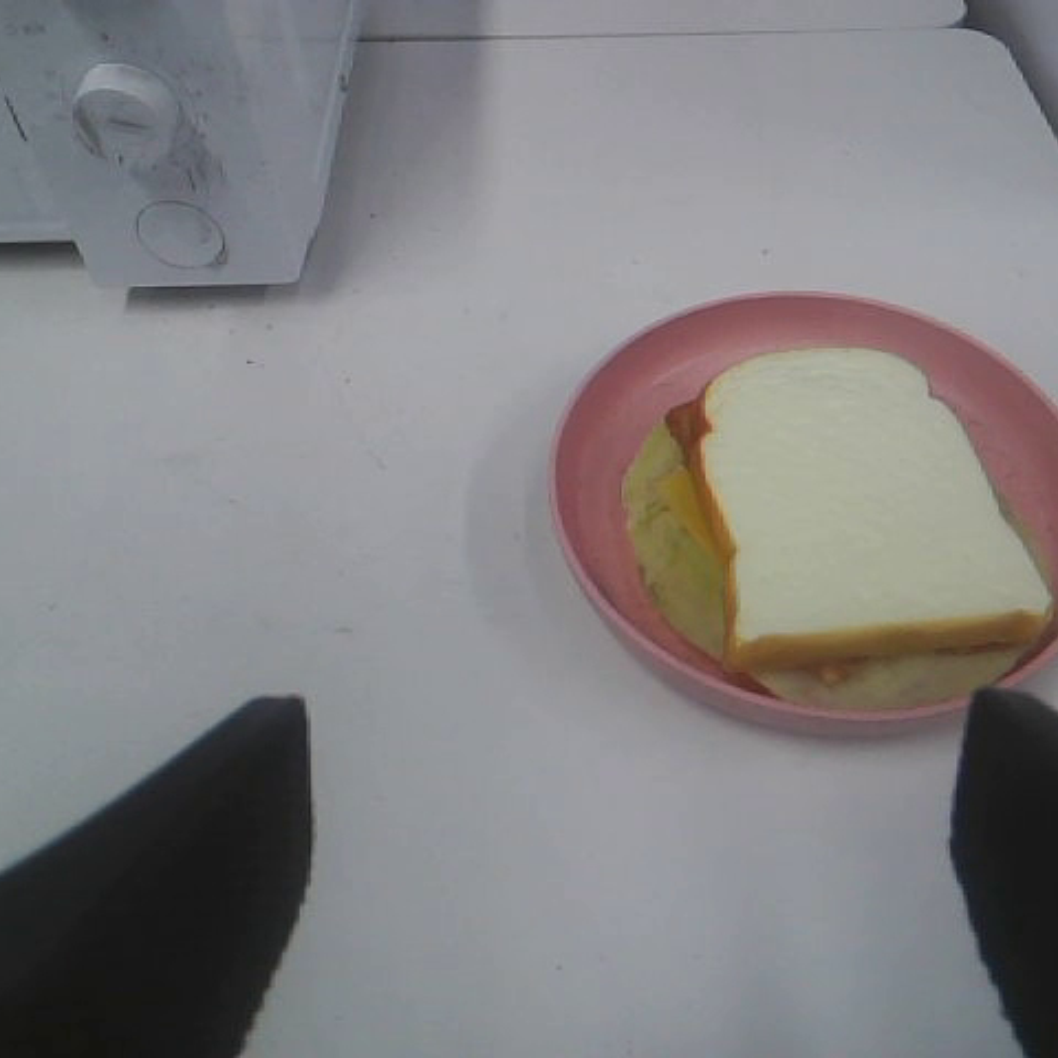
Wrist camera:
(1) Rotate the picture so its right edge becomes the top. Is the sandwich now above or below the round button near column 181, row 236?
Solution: above
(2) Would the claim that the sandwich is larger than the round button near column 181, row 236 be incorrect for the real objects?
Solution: no
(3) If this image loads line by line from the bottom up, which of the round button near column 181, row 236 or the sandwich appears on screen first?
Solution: the sandwich
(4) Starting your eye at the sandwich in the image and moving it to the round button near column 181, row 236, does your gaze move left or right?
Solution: left
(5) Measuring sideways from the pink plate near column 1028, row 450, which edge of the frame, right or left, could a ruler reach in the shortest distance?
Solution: right
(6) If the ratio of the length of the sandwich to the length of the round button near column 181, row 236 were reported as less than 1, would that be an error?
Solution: yes
